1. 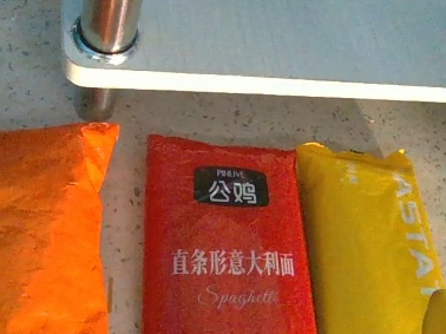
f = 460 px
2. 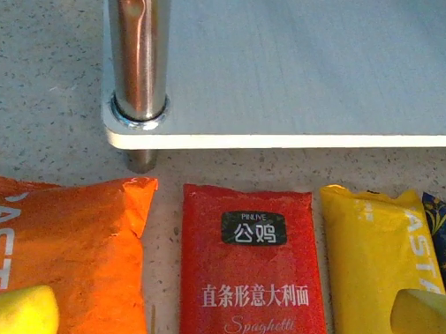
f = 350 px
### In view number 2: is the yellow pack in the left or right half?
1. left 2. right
2

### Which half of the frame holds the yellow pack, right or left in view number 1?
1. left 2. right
2

